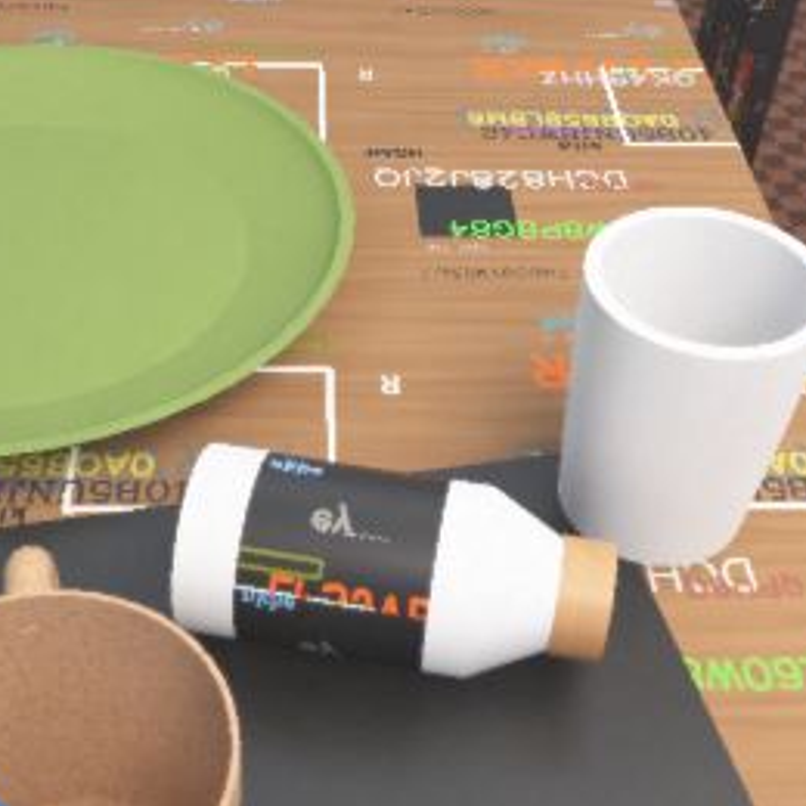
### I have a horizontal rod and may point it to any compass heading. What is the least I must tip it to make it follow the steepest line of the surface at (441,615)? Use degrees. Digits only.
63

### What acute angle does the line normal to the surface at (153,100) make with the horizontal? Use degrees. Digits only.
67

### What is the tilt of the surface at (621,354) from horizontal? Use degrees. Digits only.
88

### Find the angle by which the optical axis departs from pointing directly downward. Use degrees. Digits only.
48

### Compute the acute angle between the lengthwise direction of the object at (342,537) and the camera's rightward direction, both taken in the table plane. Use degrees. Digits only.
9

